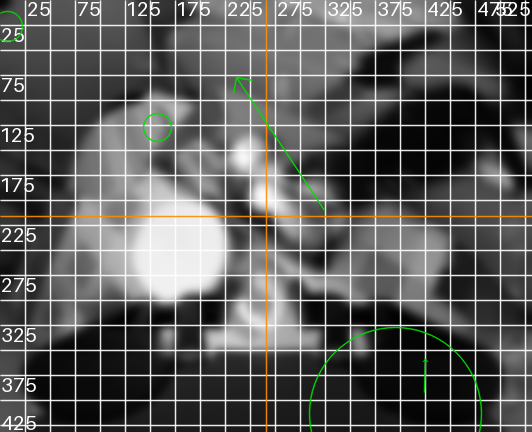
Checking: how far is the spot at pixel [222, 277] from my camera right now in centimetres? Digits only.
20.9
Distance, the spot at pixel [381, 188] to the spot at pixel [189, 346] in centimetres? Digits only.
10.1
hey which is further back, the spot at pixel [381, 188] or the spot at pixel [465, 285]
spot at pixel [465, 285]
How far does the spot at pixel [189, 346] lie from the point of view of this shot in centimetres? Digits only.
6.2
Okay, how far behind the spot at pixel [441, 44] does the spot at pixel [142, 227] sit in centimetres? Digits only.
13.0
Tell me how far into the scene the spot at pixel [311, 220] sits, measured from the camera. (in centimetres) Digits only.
23.4
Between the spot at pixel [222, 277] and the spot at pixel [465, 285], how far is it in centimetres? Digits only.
94.1
